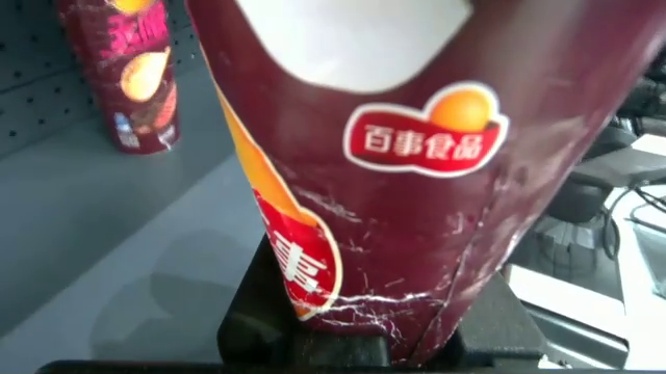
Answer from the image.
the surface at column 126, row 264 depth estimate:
10.2 inches
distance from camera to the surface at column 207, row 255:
11.1 inches
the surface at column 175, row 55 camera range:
17.5 inches
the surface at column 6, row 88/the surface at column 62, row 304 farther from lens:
the surface at column 6, row 88
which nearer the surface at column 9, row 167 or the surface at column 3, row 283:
the surface at column 3, row 283
